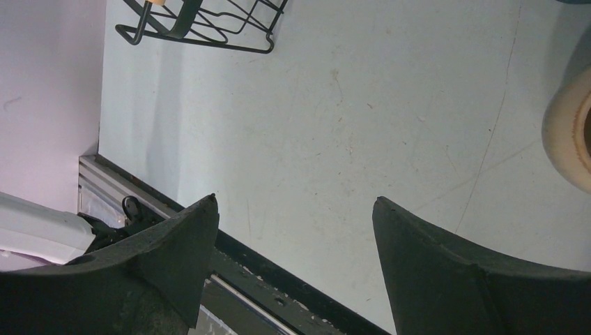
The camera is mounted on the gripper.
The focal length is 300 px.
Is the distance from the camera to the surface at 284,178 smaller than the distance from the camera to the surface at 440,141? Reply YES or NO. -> NO
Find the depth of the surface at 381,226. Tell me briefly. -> It's 13.4 cm away.
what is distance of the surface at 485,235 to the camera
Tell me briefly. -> 28.7 cm or so.
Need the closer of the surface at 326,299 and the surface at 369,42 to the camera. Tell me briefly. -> The surface at 369,42 is the nearer one.
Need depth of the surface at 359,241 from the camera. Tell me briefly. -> The depth is 35.7 cm.
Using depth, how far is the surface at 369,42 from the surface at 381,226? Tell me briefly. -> I get 24.9 cm.
